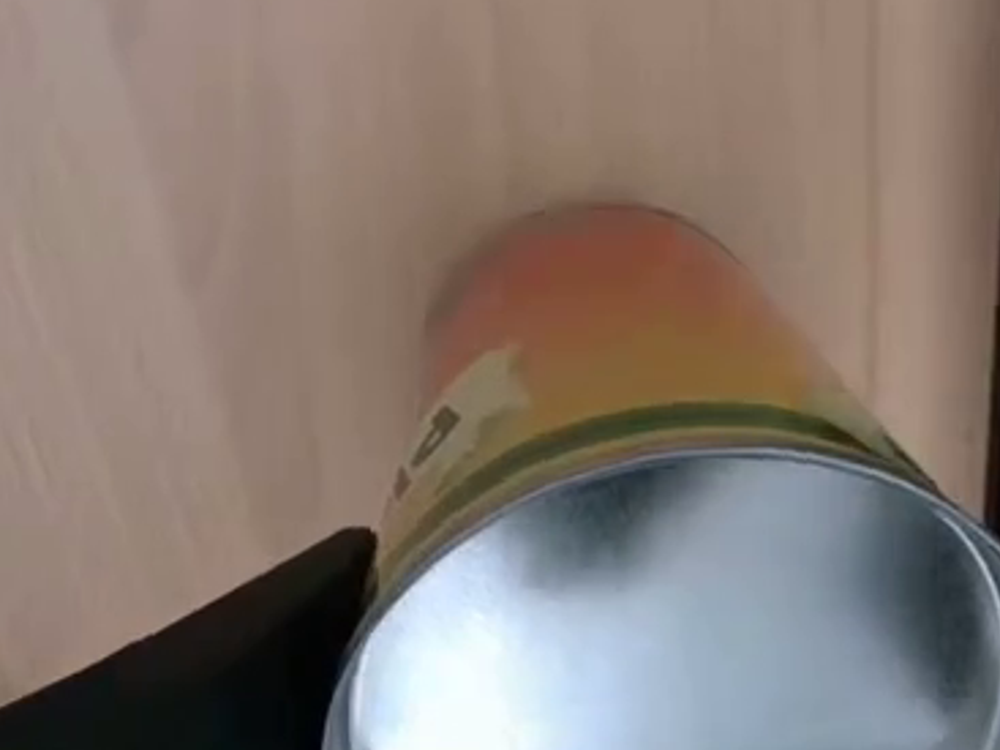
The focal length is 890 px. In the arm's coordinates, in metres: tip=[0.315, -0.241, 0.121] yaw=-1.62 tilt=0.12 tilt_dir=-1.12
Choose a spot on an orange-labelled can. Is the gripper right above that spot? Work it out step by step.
Orange-labelled can: at (685, 582)
Where the gripper would land: (667, 558)
Gap right in the picture ≈ -0.002 m
Gap up in the picture ≈ 0.010 m, ignoring height (the point only appears below the landing spot because of the viewpoint)
Picture right, in the arm's axes = (cos(yaw), sin(yaw)) = (cos(-1.62), sin(-1.62)) = (-0.049, -0.999)
Picture up, in the arm's axes = (-sin(yaw), cos(yaw)) = (0.999, -0.049)
Move = gap right × picture right + gap up × picture up = -0.002 × (-0.049, -0.999) + 0.010 × (0.999, -0.049) = (0.010, 0.002) m
Goal = tip + move = (0.315, -0.241) + (0.010, 0.002) = (0.325, -0.239) m
Distance to move = √(0.010² + 0.002²) = 0.010 m
Lined up (within 0.02 m)? 0.010 < 0.02, so yes
